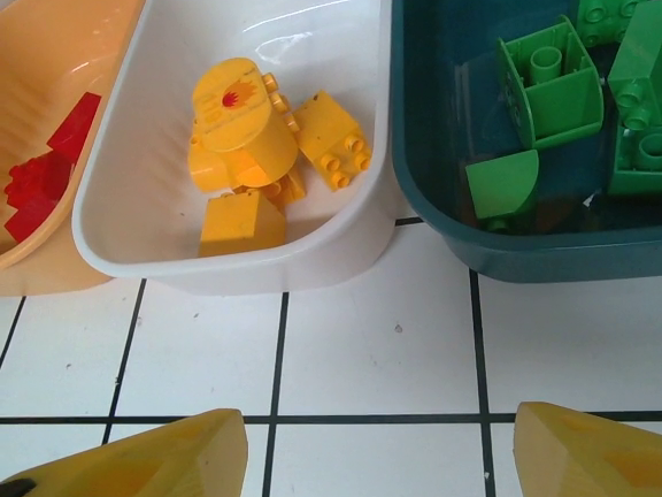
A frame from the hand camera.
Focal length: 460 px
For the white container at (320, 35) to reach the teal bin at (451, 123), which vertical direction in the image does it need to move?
down

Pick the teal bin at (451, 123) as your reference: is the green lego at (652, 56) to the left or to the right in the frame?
right

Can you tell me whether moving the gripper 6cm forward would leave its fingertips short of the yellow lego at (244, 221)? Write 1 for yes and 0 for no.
1

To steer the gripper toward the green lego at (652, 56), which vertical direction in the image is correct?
up

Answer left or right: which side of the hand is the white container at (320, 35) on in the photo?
left

